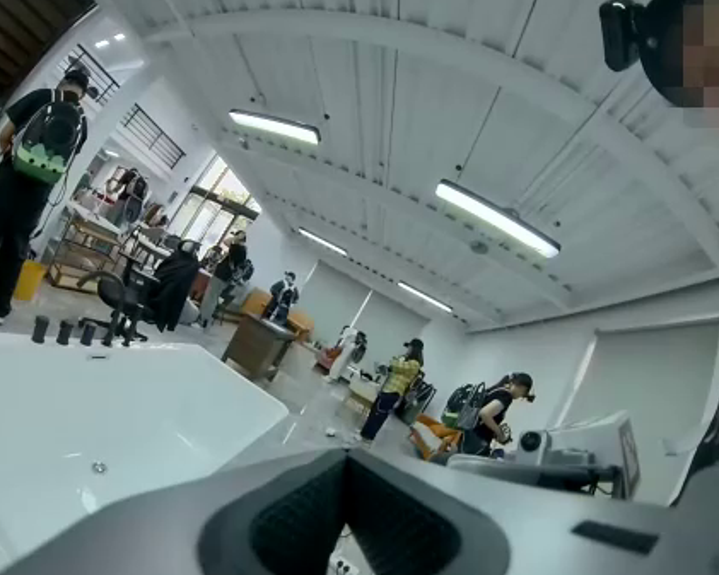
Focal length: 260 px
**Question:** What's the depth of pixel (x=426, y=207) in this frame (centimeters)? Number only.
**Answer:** 297.7

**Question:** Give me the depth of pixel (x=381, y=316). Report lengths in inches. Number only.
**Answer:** 189.6

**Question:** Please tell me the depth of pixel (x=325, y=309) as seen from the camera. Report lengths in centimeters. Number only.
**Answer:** 483.2

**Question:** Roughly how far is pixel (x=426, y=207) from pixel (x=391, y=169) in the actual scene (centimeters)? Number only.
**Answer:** 59.7

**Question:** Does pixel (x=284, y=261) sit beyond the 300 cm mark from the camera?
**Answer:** yes

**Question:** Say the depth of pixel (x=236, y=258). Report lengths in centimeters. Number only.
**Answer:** 359.1

